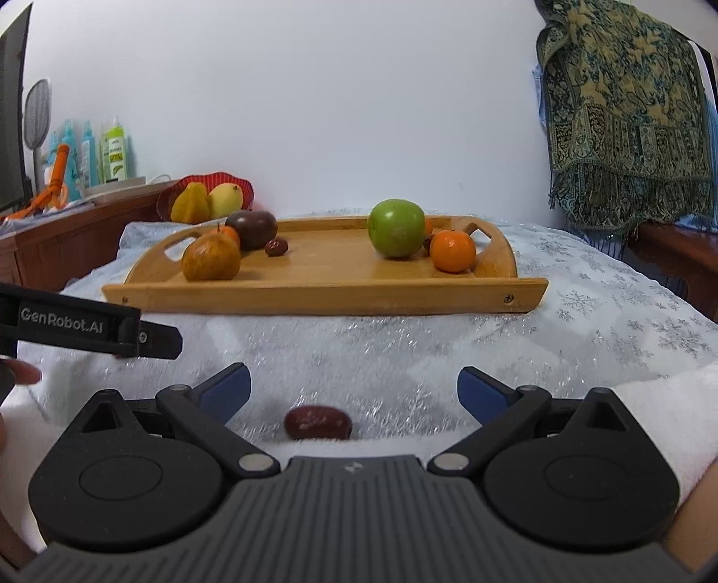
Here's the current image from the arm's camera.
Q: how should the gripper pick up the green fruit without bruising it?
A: Close slowly around its widest part with light force, then lift straight up.
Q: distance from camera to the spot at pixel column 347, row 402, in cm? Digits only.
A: 16.8
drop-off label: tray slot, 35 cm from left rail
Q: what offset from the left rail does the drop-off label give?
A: The label gives 35 cm from the left rail.
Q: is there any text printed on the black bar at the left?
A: Yes, there is.
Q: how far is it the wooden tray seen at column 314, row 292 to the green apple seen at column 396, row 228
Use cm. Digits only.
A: 11.7
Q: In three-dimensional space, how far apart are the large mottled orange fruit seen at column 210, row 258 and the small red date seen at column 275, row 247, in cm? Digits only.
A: 11.2
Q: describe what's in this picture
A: A gripper faces a wooden tray of assorted fruit on a patterned cloth, with a red bowl of fruit, some bottles and a draped fringed fabric behind.
